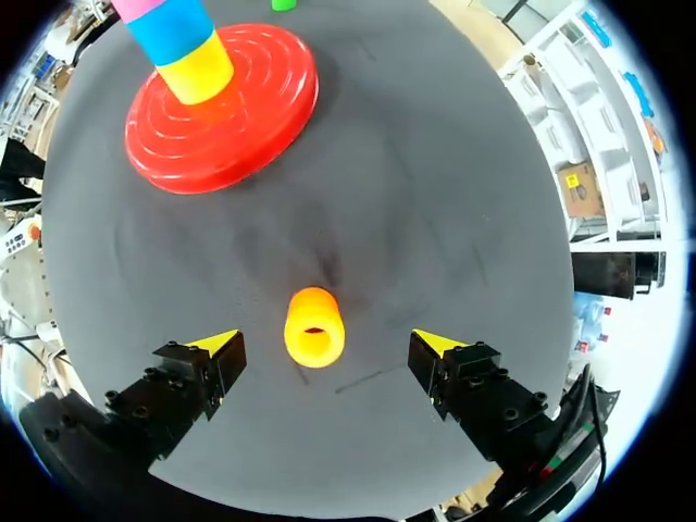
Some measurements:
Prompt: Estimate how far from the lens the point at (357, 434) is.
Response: 14.8 centimeters

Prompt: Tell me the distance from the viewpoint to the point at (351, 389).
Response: 14.8 centimeters

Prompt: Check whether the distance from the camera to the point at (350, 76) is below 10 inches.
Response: yes

